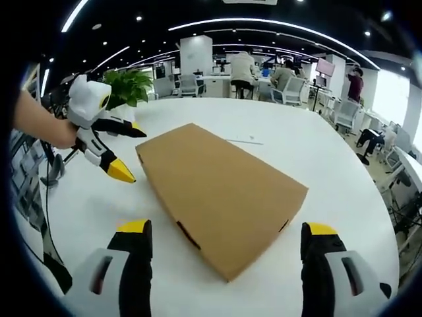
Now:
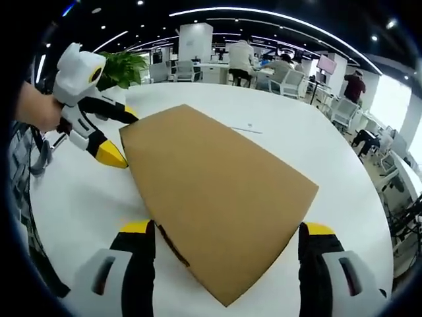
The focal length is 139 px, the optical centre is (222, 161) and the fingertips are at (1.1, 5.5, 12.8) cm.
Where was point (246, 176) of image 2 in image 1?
[243, 182]
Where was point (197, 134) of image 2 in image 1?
[204, 151]
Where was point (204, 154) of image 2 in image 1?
[210, 167]
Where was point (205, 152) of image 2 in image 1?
[211, 166]
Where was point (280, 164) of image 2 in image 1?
[274, 172]
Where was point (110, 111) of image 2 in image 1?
[119, 128]
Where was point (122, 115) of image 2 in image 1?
[130, 131]
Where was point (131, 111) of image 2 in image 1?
[138, 127]
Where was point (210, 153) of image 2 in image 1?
[214, 166]
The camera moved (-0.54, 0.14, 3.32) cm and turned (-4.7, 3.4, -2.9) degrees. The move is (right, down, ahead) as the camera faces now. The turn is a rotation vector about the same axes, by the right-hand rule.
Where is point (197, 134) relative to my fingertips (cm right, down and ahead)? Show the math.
In image 1: (204, 151)
Lens distortion: small
Corrected for the turn = (204, 151) rotated by (4.7, -3.4, 2.9) degrees = (196, 138)
Parallax in y = 138 - 134 = 4 px, too small to triangulate
Estimated depth ≈ 18.3 cm
Right of the camera = (x - centre x) × depth / focal length = (197 - 222) × 18.3 / 139 = -3.3 cm
Down from the camera = (y - centre y) × depth / focal length = (134 - 161) × 18.3 / 139 = -3.6 cm
From the fingertips = (right, down, depth) - fingertips = (-3.3, -3.6, 18.3) - (1.1, 5.5, 12.8) = (-4.4, -9.1, 5.5) cm
Is that point where the fingertips would close? no
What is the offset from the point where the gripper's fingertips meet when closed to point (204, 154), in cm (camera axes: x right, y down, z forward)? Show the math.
In image 1: (210, 167)
Lens distortion: small
Corrected for the turn = (210, 167) rotated by (4.7, -3.4, 2.9) degrees = (202, 155)
Parallax in x = 202 - 204 = -2 px, too small to triangulate
Estimated depth ≈ 15.5 cm
Right of the camera = (x - centre x) × depth / focal length = (204 - 222) × 15.5 / 139 = -2.0 cm
Down from the camera = (y - centre y) × depth / focal length = (154 - 161) × 15.5 / 139 = -0.8 cm
From the fingertips = (right, down, depth) - fingertips = (-2.0, -0.8, 15.5) - (1.1, 5.5, 12.8) = (-3.1, -6.3, 2.7) cm
Is that point where the fingertips would close? no
